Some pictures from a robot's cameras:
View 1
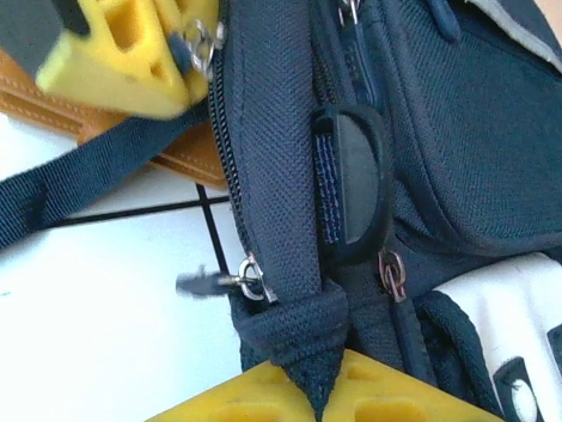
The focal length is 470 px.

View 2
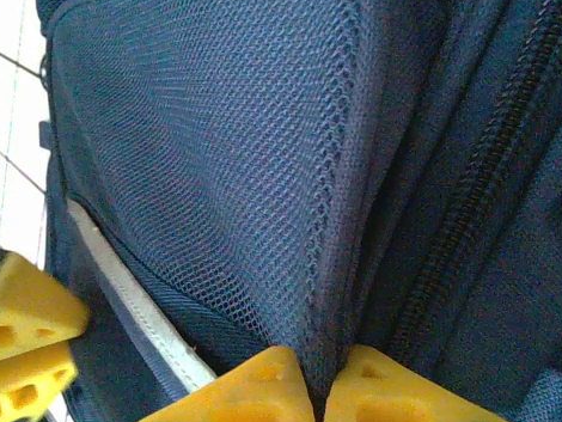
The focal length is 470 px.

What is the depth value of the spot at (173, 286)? 128 millimeters.
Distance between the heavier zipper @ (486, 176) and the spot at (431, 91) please 21 millimeters.
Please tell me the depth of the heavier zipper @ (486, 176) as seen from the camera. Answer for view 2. 97 millimeters.
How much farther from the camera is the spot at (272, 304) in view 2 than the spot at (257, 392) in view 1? 21 millimeters.
